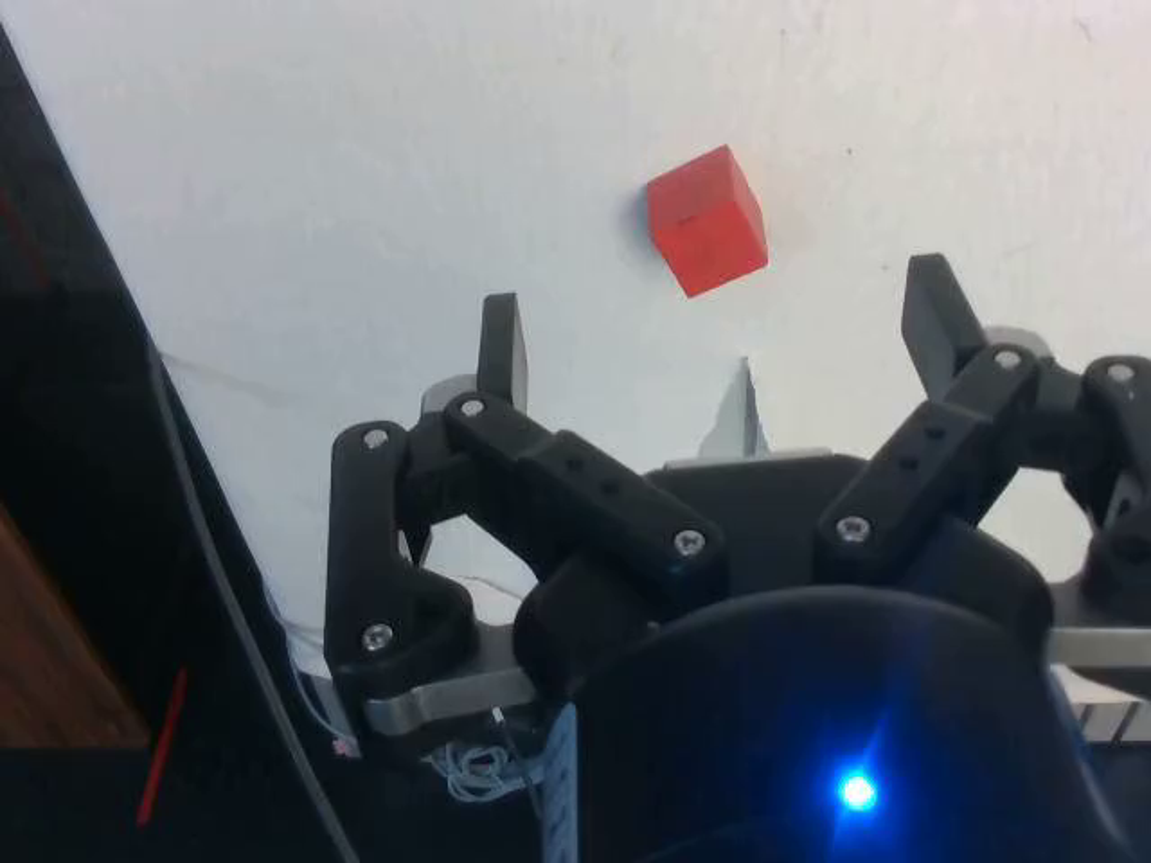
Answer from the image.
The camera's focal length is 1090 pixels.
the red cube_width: 0.060 m
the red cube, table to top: 0.055 m
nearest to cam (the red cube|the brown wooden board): The red cube
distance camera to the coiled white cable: 1.093 m
